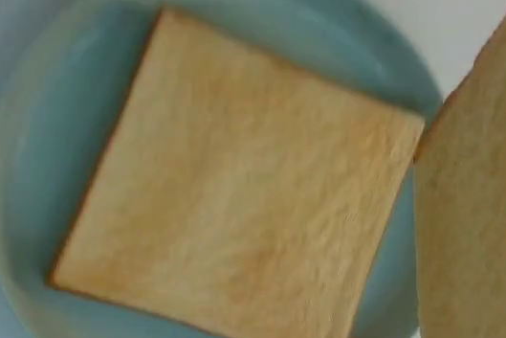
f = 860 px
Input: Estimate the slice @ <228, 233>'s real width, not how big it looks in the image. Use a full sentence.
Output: Measured across, the slice @ <228, 233> comes to 10.4 cm.
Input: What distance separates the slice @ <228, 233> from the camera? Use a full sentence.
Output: The distance between the lens and the slice @ <228, 233> is 30.8 cm.
